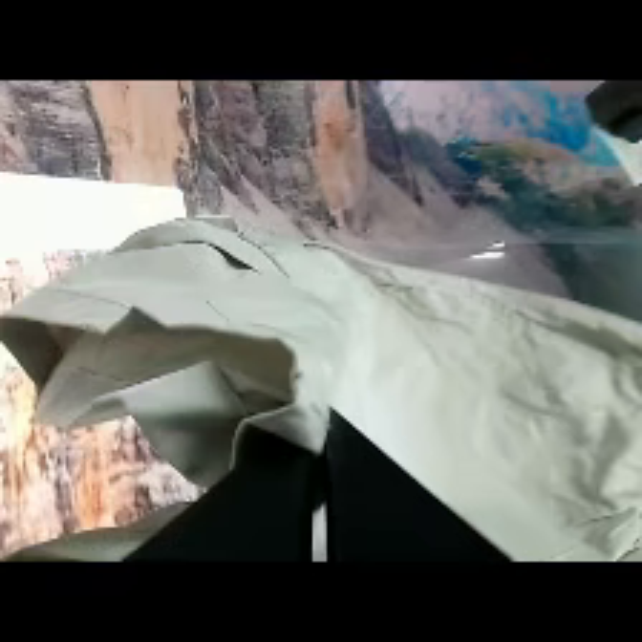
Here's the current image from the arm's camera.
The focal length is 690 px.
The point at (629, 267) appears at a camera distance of 764 mm.
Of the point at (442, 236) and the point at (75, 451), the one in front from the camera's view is the point at (75, 451).
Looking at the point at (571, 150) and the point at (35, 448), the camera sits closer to the point at (35, 448).
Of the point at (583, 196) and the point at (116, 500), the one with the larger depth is the point at (583, 196).
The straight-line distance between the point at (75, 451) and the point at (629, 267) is 644 mm.
